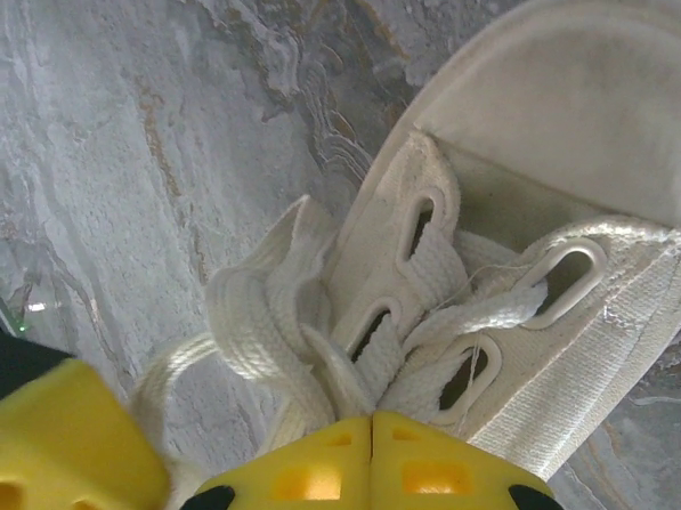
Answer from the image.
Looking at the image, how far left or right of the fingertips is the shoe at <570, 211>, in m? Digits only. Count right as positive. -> 0.044
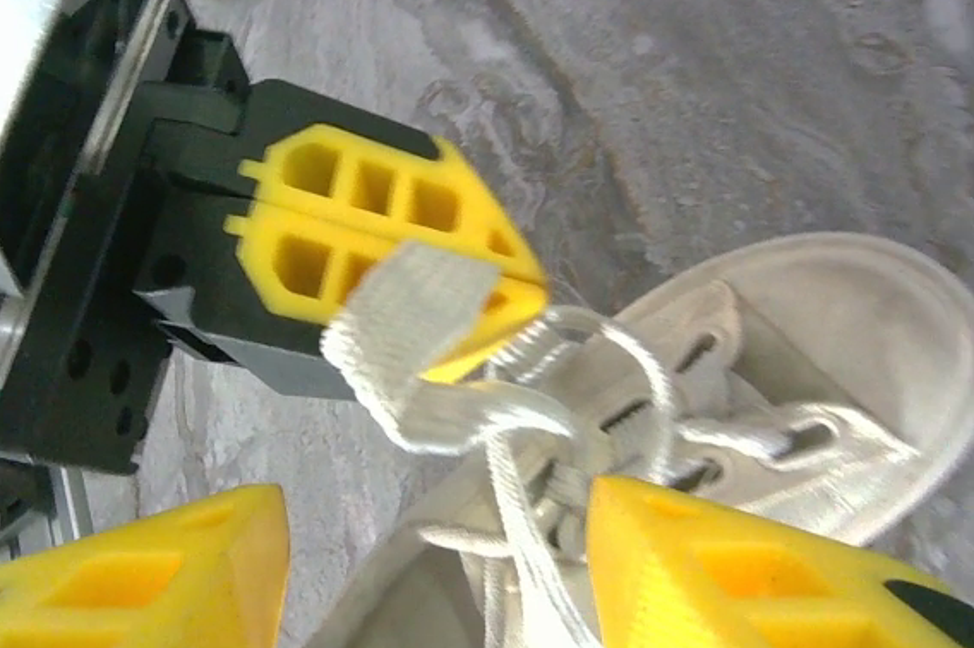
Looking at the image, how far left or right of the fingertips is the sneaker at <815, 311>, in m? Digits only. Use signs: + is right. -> 0.111
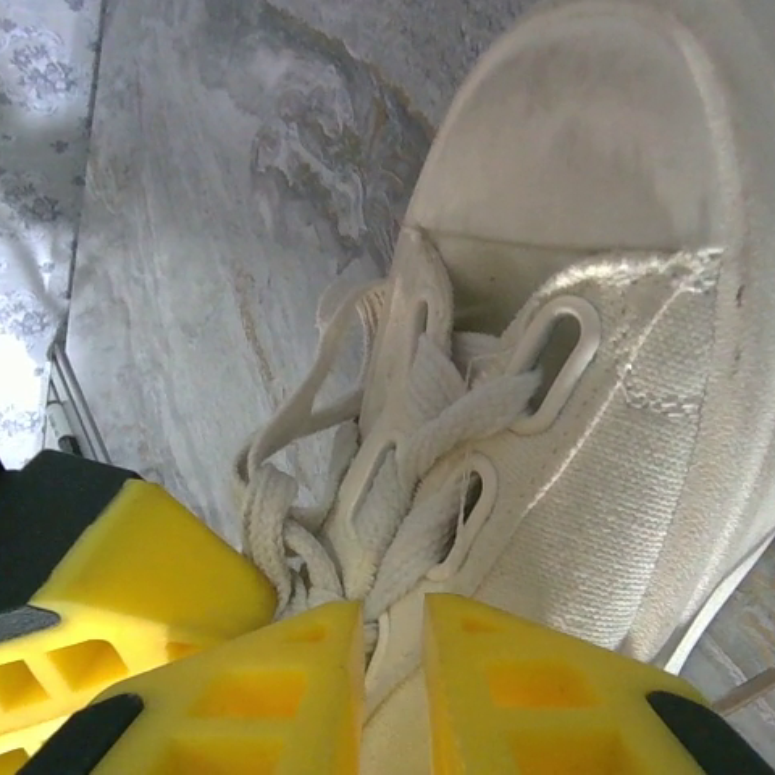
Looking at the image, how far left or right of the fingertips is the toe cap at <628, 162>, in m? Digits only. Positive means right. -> 0.035
